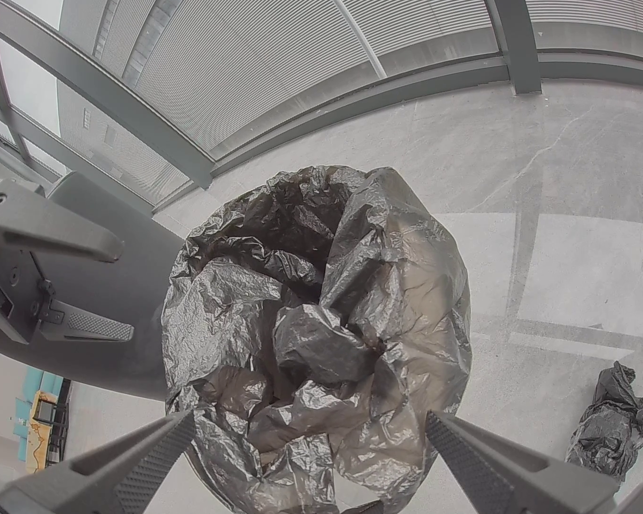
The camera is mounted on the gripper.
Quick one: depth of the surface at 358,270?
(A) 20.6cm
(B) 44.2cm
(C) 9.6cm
(C)
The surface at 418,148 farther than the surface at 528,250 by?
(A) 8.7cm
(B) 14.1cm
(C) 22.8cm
(C)
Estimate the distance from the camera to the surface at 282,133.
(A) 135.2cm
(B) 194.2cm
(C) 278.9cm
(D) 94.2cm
(D)
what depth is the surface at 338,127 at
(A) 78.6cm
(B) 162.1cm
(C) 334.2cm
(A)
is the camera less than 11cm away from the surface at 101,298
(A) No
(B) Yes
(A)
